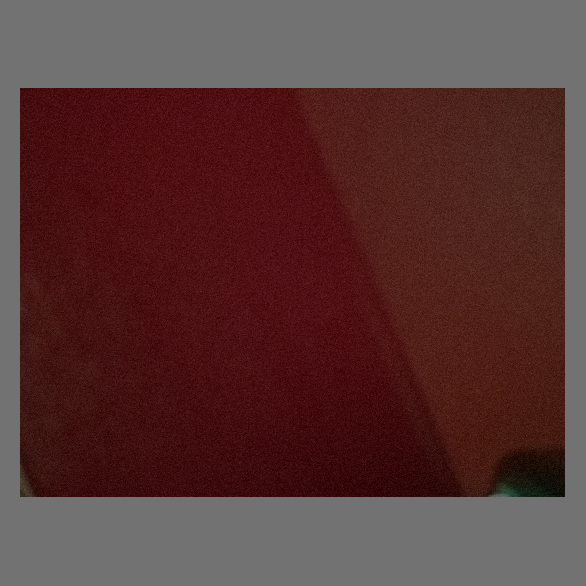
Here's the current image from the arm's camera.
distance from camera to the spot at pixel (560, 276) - 137 mm
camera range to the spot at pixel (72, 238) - 65 mm
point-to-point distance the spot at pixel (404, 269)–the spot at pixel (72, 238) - 86 mm
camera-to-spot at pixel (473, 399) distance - 144 mm
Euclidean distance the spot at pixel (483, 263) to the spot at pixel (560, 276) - 19 mm
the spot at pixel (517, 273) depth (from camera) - 137 mm
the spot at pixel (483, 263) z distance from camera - 136 mm
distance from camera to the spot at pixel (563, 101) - 127 mm
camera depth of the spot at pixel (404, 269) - 135 mm
